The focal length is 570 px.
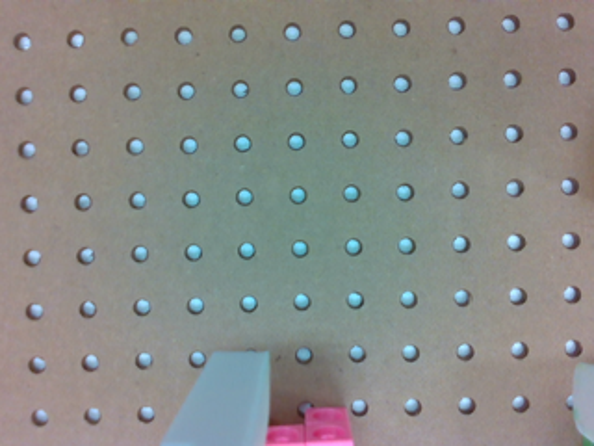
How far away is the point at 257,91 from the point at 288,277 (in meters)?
0.088

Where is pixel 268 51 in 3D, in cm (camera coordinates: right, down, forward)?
(-1.4, -7.9, 26.4)

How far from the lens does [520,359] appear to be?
40 millimetres

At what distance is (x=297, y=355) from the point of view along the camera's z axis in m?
0.269

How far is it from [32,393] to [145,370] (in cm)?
5.4

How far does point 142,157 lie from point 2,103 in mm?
69

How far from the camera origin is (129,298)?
0.874 feet

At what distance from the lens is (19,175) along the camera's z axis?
266 mm

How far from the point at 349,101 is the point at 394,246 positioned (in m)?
0.070

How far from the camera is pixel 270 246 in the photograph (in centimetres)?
26.5

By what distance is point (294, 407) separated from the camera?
0.875 ft

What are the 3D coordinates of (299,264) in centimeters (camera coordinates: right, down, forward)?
(0.1, 2.0, 26.5)

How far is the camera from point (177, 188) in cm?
26.5

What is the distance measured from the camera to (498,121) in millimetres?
265

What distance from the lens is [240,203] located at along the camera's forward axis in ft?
0.873

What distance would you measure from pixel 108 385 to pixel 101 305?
0.037m

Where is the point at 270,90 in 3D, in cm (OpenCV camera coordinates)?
(-1.3, -6.1, 26.4)
